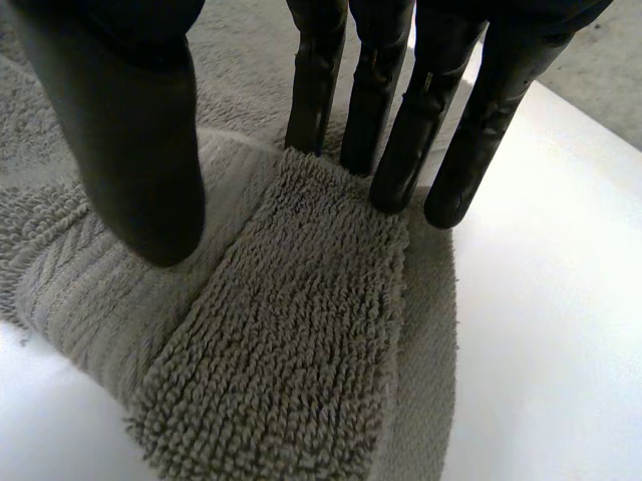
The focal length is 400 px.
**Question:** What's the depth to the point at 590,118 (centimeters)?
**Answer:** I'd say 47.4 cm.

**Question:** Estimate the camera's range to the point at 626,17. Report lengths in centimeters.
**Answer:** That's 43.1 cm.

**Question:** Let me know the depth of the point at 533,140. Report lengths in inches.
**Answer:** That's 14.8 in.

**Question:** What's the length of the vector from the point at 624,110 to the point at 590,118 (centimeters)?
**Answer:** Straight line: 3.4 cm.

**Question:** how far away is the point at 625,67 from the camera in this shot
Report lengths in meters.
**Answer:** That's 0.446 m.

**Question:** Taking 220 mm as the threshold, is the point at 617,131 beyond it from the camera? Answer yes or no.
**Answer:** yes

